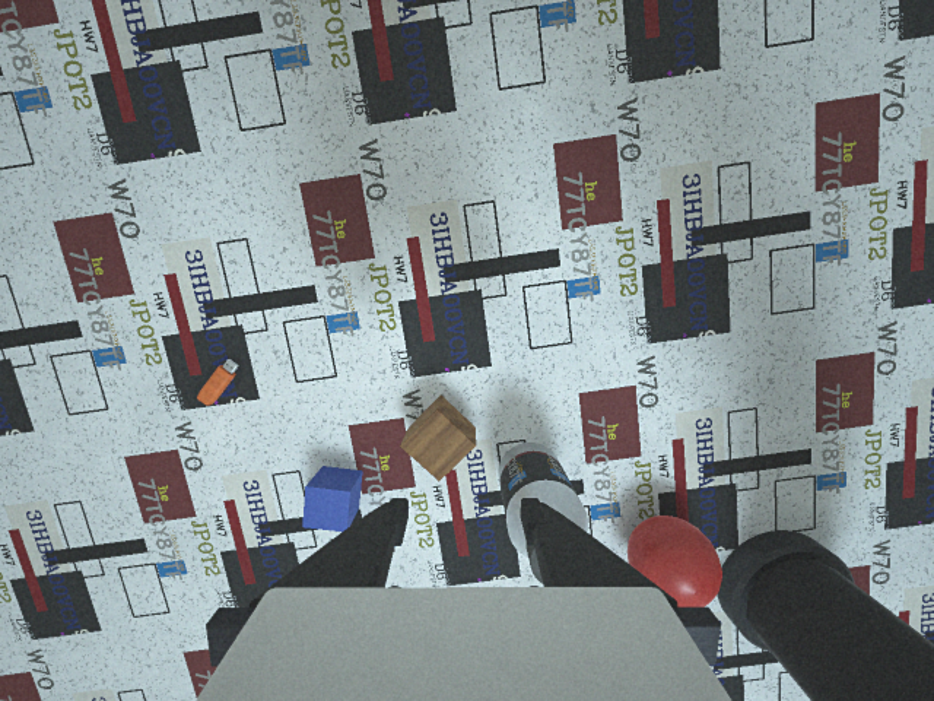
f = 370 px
Centering the claw on the ball at x=676, y=560 means moving it 132 mm right and 80 mm down.
Relative to the gripper, the bottle at x=540, y=481 is on the right.
The gap between the jaw tips and the cube at x=332, y=498 is about 136 mm.
To point right at the plug at x=218, y=383, I need to shift 171 mm left and 22 mm up.
The bottle at x=540, y=481 has a depth from the camera of 217 mm.
With the gripper as reference, the cube at x=440, y=438 sits to the left.
In this camera frame, the fingers aim at the spot at pixel x=346, y=21 once they move up.
To center on the spot at pixel x=346, y=21, the arm must translate left.
